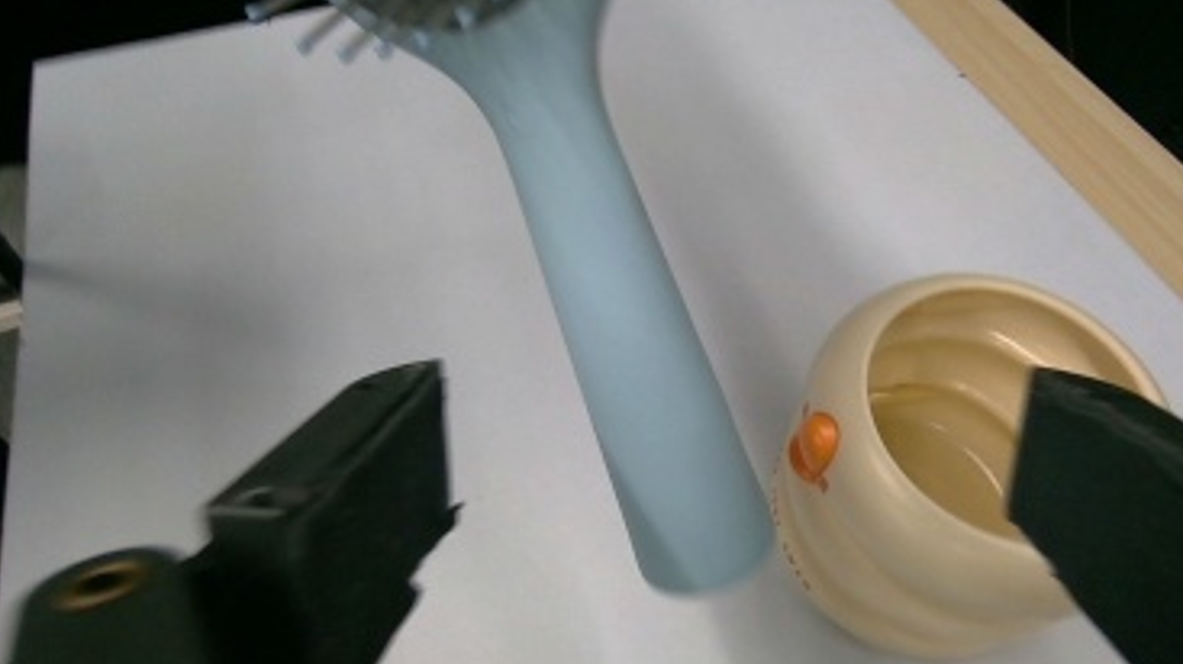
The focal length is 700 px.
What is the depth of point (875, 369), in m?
0.248
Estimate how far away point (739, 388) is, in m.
0.302
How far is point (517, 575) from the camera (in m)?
0.260
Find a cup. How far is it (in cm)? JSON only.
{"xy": [920, 568], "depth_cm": 17.9}
